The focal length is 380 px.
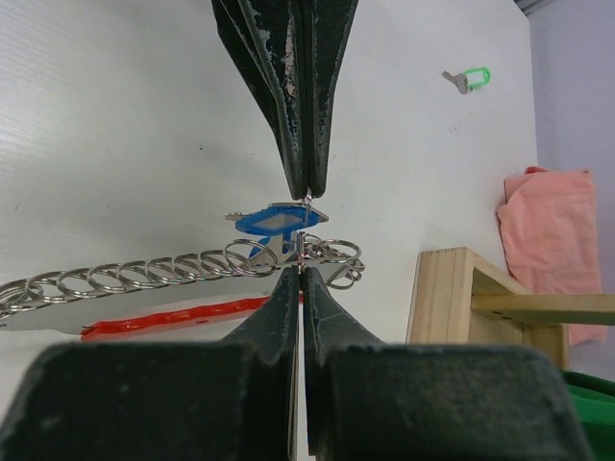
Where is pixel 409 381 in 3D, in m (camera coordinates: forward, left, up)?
(0.032, -0.009, -0.013)

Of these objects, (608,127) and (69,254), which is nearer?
(69,254)

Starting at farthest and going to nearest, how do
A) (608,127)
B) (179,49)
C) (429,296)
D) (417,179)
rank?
(608,127) → (417,179) → (429,296) → (179,49)

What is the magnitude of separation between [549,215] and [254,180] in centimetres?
39.8

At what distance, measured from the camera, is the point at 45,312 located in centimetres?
17.7

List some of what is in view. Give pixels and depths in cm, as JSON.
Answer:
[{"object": "blue key", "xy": [277, 220], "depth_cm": 14.5}]

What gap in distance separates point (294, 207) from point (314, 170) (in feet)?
0.06

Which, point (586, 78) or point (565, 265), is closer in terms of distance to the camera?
point (565, 265)

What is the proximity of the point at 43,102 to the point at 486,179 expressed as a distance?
46.7cm

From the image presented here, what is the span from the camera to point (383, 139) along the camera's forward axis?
0.36 m

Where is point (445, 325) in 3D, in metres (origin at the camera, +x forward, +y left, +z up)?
(0.317, -0.117, -0.079)

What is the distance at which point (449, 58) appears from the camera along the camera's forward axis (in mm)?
465

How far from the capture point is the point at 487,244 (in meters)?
0.46

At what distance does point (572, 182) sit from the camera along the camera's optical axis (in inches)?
18.41

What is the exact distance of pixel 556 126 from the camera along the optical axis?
60.9 centimetres

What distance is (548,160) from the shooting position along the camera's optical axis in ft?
1.99

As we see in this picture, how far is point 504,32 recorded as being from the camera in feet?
1.93

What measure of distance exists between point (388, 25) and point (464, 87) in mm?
147
